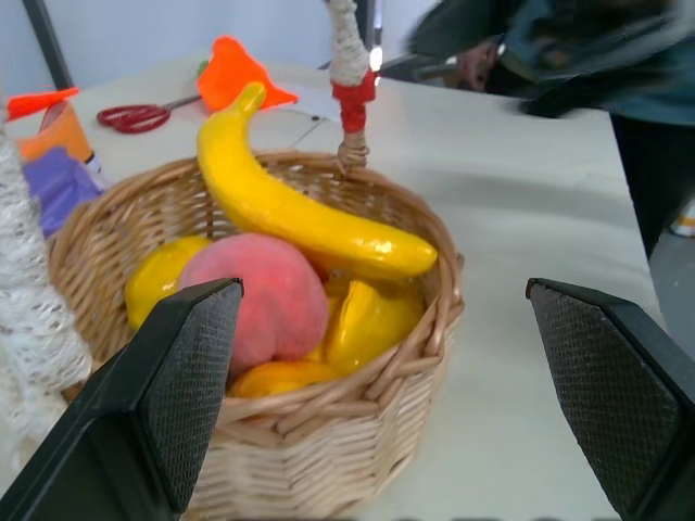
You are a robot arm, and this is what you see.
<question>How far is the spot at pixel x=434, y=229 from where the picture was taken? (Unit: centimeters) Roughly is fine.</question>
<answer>Maybe 23 centimeters.</answer>
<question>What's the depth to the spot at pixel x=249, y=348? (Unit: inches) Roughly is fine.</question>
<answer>Roughly 7 inches from the viewpoint.</answer>
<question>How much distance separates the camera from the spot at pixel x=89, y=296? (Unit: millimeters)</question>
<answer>Around 226 millimeters.</answer>
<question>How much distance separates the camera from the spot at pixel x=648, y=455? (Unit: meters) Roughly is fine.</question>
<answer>Close to 0.06 meters.</answer>
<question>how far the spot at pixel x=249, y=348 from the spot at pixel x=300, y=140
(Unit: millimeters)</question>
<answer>It comes to 415 millimeters.</answer>
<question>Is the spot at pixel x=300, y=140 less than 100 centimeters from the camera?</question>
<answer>Yes.</answer>
